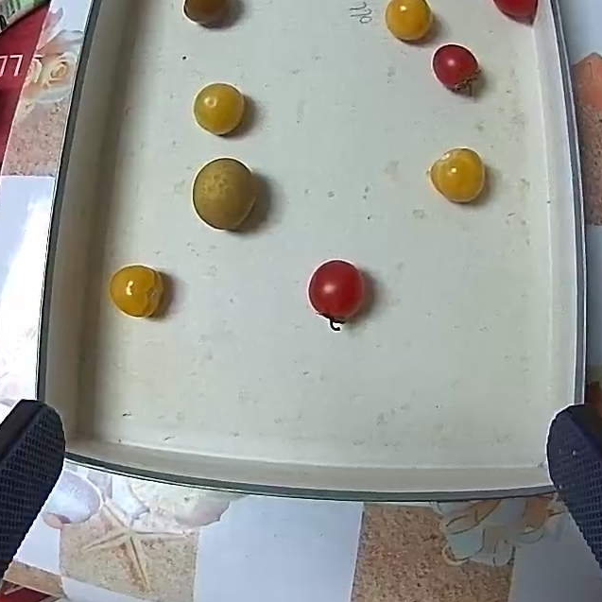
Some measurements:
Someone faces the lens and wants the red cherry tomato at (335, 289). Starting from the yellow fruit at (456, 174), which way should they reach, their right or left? right
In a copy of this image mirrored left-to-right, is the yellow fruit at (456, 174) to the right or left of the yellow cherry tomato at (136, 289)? left
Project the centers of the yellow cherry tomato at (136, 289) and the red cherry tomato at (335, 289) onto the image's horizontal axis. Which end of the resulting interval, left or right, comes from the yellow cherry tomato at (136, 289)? left
